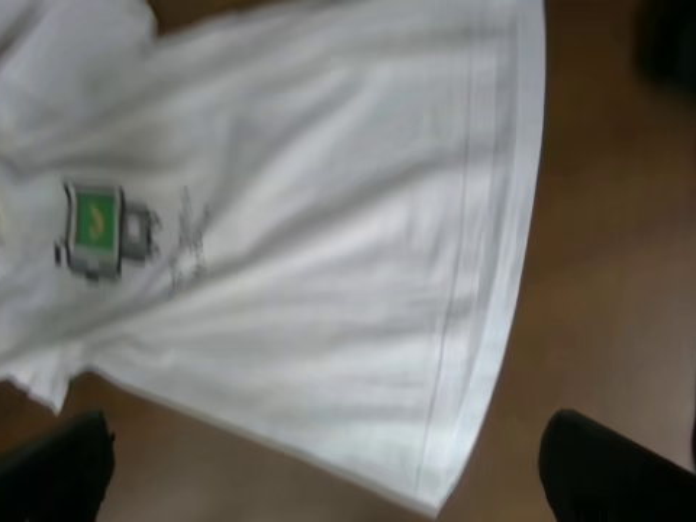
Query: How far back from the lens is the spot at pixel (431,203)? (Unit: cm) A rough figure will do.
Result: about 39cm
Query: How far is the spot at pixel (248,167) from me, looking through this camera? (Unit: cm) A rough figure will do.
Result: about 45cm
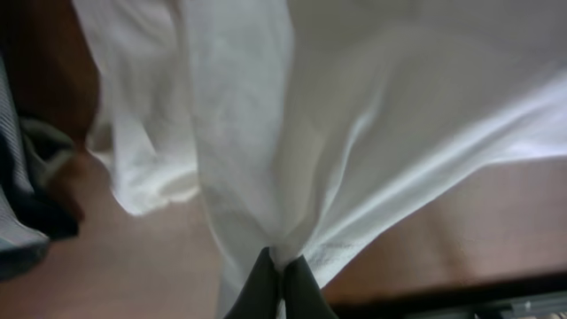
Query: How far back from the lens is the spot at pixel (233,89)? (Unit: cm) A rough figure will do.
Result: about 19cm
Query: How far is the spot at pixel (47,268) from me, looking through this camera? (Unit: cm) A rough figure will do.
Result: about 31cm
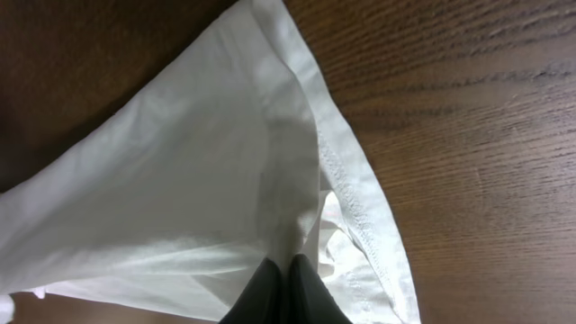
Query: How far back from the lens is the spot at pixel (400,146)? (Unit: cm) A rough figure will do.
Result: about 13cm
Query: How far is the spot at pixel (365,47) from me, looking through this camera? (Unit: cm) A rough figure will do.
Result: about 11cm
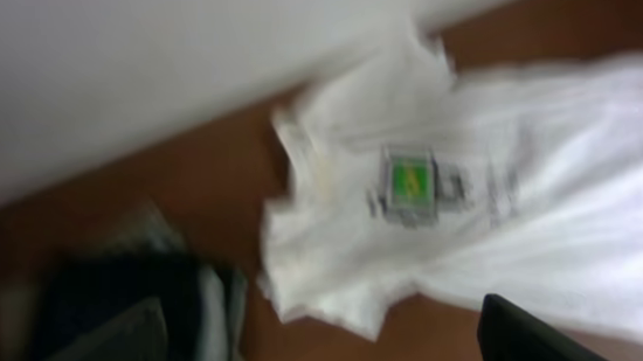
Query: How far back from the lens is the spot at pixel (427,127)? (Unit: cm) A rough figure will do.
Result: about 60cm
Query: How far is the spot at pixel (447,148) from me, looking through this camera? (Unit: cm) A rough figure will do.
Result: about 58cm
